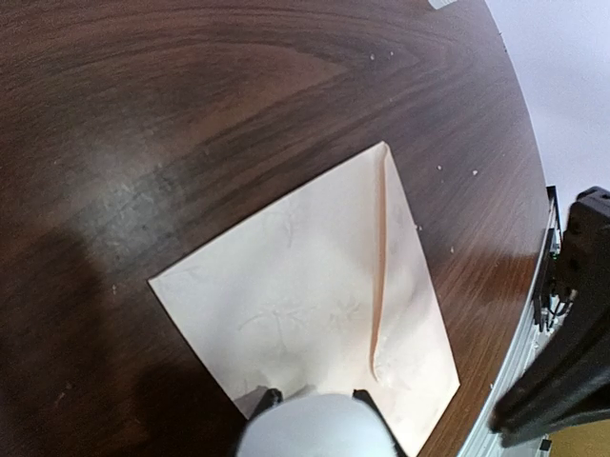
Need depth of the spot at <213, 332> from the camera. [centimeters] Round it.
Depth: 9 cm.

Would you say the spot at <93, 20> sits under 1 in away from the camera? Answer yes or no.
no

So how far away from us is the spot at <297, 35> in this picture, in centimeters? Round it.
It's 11 cm away.

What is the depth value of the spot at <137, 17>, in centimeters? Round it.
Looks like 7 cm.

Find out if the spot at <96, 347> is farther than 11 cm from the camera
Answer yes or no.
no

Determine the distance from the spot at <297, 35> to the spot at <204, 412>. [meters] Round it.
Straight line: 0.14 m.

